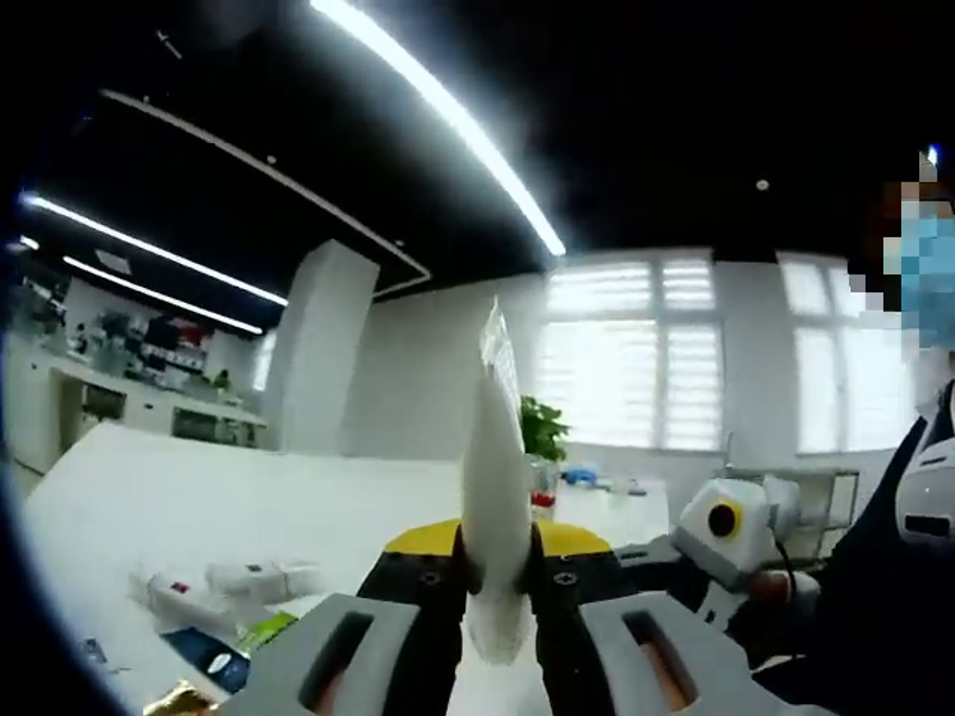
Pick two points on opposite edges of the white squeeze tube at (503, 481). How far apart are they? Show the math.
Real size ~ 1.9 cm
Endpoints: (463, 481), (527, 481)
Size in the image = 527 - 463 = 64 px
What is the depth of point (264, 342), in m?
4.367
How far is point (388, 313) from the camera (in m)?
3.977
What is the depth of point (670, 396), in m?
2.193
